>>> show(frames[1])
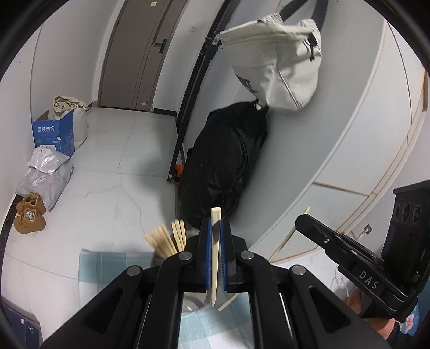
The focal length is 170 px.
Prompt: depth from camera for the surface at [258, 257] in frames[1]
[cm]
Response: ~7.4 cm

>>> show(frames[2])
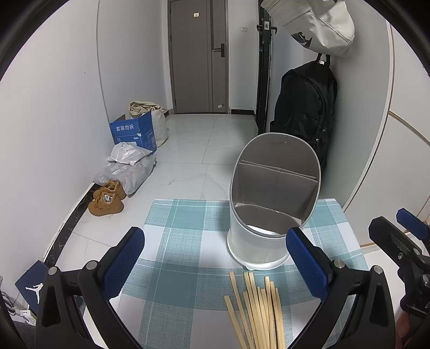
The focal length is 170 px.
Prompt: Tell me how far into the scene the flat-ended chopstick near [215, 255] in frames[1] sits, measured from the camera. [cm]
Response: ~11.9 cm

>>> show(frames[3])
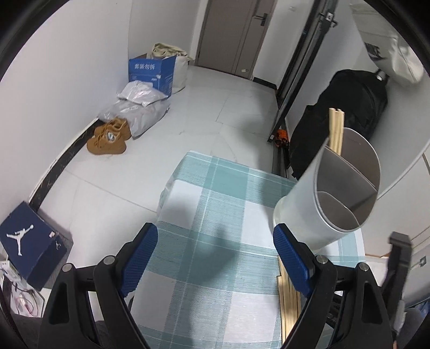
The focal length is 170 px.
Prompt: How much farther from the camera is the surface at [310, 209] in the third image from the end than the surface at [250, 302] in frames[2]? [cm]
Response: 25.5 cm

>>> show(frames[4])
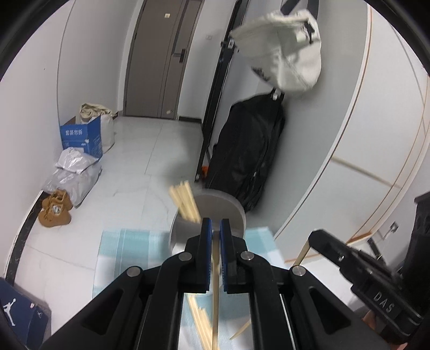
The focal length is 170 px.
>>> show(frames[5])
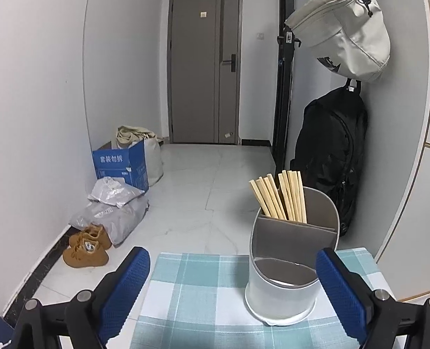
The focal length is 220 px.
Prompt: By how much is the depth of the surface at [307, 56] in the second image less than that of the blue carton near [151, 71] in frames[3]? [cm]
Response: 43.2 cm

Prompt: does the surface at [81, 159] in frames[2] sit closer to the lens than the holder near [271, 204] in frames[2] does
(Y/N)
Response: N

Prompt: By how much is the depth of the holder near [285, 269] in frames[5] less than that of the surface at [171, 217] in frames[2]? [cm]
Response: 8.5 cm

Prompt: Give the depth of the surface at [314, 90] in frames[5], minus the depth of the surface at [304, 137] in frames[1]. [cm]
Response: 56.1 cm

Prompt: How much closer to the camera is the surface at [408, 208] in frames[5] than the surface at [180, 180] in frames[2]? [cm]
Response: 78.7 cm

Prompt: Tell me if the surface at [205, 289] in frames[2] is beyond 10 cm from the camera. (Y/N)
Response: Y

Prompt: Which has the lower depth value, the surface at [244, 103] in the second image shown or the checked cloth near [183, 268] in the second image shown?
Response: The checked cloth near [183, 268] in the second image shown

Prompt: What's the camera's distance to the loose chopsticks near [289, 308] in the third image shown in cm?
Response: ~16.8 cm

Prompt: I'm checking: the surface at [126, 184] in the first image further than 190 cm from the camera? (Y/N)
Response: N

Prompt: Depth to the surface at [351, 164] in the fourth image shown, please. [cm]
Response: ~35.2 cm

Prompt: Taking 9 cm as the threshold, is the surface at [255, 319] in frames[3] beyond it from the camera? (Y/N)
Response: Y

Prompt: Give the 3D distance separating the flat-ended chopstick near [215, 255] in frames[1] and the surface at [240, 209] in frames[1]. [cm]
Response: ~46.4 cm

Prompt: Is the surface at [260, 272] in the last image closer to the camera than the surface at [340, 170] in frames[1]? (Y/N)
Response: Y

